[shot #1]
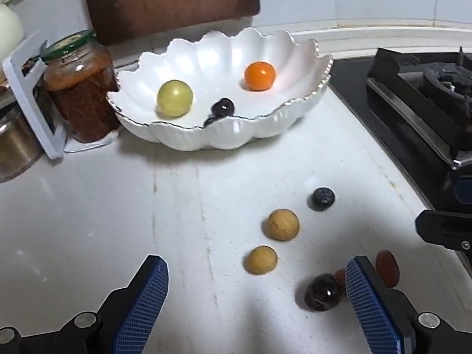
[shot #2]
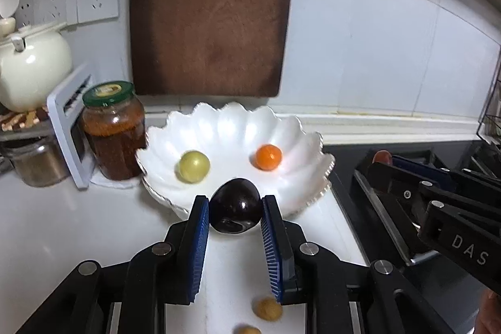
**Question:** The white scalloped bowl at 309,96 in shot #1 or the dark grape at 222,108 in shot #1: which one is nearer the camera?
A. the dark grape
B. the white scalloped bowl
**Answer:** B. the white scalloped bowl

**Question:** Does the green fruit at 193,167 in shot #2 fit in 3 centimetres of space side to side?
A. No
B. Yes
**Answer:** A. No

